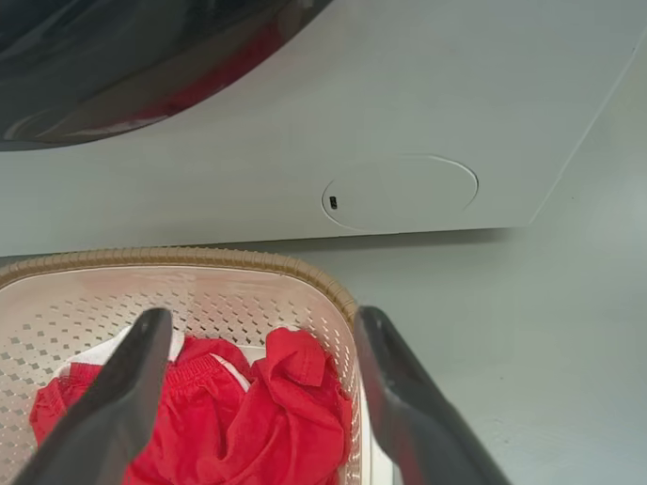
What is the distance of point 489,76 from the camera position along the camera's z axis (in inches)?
9.95

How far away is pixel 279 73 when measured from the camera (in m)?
0.246

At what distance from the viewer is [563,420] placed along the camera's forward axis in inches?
13.52

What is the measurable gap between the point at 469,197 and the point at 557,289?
0.117 m

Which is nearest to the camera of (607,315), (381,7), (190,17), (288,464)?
(190,17)

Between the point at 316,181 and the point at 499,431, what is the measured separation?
0.230 meters

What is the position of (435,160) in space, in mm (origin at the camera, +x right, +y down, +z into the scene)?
(69, -50, 311)

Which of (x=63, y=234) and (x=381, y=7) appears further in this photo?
(x=63, y=234)

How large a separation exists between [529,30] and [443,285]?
21.8cm

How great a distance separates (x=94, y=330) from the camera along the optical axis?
1.176ft

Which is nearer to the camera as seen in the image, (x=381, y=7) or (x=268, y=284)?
(x=381, y=7)

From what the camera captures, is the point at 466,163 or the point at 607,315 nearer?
the point at 466,163

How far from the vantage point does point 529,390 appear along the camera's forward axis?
356mm

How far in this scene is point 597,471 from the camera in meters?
0.324

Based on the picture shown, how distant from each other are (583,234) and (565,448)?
176mm

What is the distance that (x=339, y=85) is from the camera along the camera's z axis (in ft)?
0.834

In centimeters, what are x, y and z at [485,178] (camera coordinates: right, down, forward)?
(10.6, -4.1, 32.9)

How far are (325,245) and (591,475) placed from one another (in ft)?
0.891

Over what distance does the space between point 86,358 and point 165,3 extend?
302 millimetres

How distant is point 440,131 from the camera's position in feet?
0.944

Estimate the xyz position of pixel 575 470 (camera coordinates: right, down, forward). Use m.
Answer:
(0.179, 0.162, 0.326)

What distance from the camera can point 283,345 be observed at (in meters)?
0.306

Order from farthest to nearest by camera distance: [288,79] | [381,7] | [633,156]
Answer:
[633,156], [288,79], [381,7]
